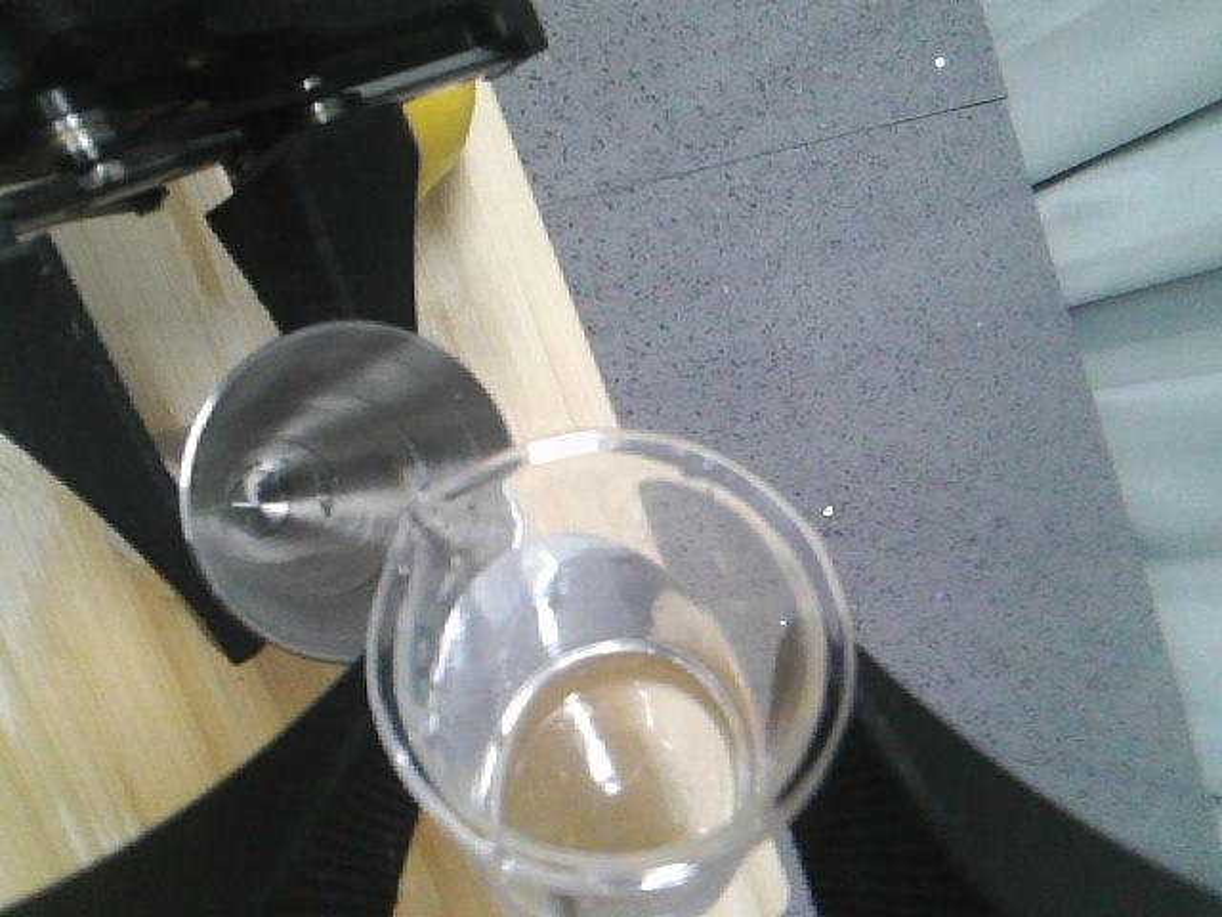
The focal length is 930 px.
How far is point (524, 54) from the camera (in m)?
0.177
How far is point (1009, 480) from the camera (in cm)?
47.3
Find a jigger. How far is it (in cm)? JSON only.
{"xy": [312, 440], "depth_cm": 14.4}
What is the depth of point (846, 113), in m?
0.435
